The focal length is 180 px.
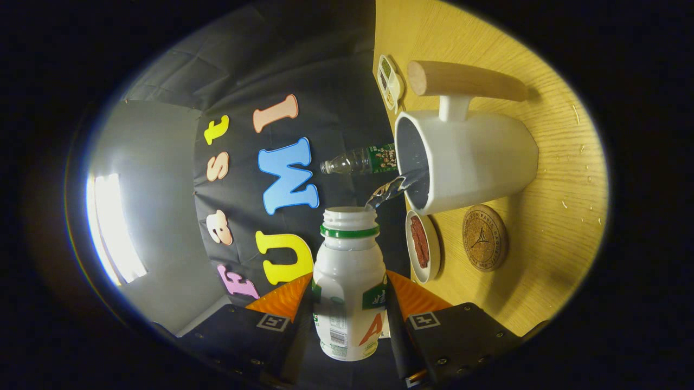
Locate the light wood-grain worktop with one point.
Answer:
[564,179]

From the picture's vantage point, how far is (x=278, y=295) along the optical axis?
0.093 m

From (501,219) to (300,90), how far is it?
102.5cm

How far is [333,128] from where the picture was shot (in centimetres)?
73.4

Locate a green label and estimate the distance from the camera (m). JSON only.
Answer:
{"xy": [381, 159], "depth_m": 0.297}

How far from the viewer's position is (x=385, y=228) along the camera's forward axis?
0.716 meters

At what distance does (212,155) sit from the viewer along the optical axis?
846 millimetres

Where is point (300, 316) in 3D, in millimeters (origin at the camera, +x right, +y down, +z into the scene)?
(-29, 74, 77)

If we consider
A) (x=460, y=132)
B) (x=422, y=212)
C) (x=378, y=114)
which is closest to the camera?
(x=460, y=132)

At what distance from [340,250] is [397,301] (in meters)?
0.051

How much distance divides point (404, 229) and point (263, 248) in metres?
0.688

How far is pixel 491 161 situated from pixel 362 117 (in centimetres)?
76.7

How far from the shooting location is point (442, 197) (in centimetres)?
7.7

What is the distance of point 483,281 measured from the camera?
0.140 meters

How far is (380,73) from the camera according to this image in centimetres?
41.1

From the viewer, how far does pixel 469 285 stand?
170 millimetres

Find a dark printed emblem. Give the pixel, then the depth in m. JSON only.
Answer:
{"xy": [483, 237], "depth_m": 0.142}

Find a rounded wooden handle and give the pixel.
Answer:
(470, 79)

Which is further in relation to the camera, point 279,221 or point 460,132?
point 279,221

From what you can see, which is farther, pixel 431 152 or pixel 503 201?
pixel 503 201

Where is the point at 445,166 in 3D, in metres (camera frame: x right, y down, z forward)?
(0.041, -0.018, 0.070)

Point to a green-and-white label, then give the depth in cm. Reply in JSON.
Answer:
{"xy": [347, 286], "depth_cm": 9.3}
